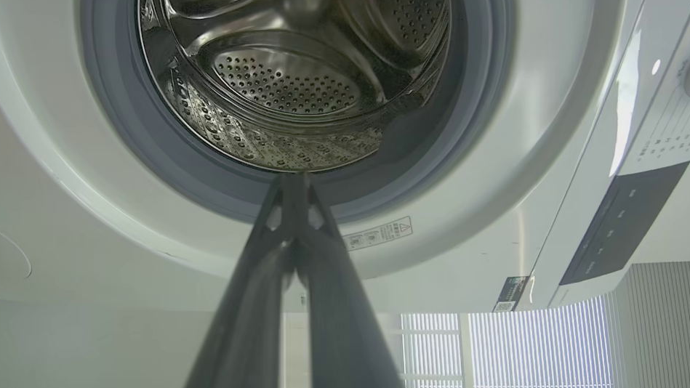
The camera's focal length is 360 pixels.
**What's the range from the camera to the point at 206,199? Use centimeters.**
From the viewpoint of this photo, the point at 206,199 is 36.5 centimeters away.

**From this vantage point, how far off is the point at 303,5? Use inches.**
Looking through the camera, the point at 303,5 is about 23.6 inches away.

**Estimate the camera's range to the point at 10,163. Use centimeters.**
The distance between the lens and the point at 10,163 is 30.6 centimeters.

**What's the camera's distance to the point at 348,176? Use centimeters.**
The depth of the point at 348,176 is 40.6 centimeters.

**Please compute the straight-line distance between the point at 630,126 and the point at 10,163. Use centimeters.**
The distance separating the point at 630,126 and the point at 10,163 is roughly 56.6 centimeters.

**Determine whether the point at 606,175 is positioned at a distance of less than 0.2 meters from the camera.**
No.

